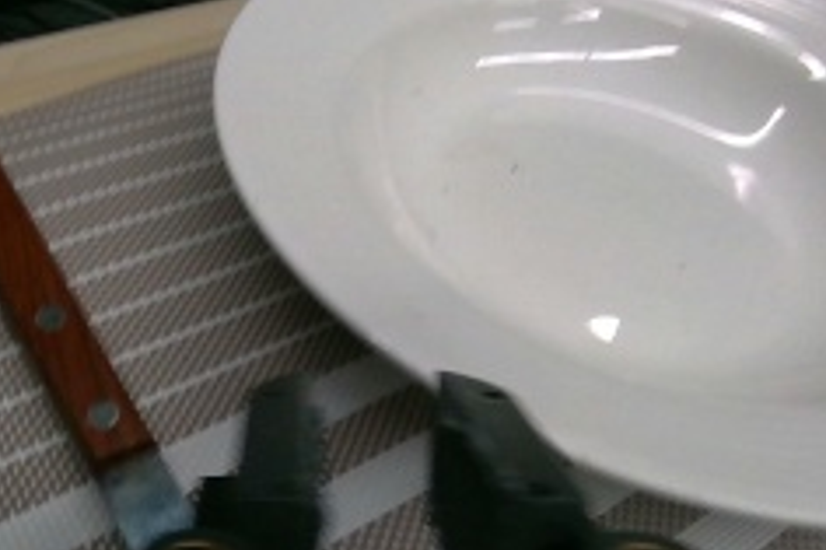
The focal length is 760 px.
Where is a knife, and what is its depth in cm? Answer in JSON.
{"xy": [47, 324], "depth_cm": 15.4}
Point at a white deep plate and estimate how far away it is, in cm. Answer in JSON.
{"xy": [645, 190], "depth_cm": 20.5}
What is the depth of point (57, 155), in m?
0.200
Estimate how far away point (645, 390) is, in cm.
13.6
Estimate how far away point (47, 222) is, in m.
0.184
